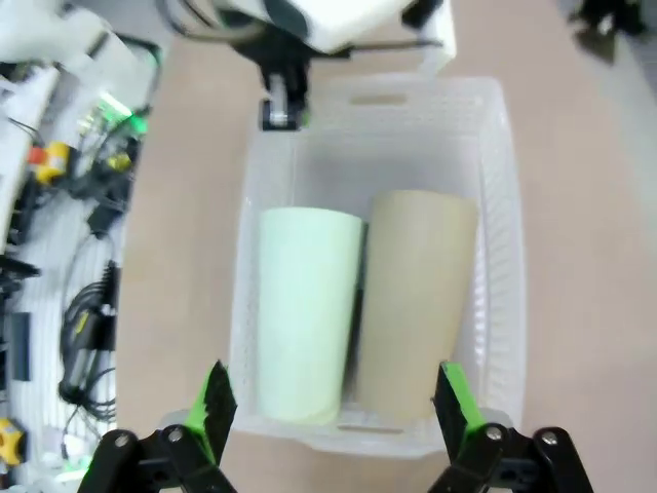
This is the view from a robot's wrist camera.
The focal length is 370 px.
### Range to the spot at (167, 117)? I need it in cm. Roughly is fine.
45

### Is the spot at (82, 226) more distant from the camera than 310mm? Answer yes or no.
Yes

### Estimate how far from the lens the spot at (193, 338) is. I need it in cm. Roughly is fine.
36

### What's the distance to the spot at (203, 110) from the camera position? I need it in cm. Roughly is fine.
43

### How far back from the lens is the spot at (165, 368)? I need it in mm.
357

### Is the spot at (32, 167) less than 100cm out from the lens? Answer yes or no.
Yes

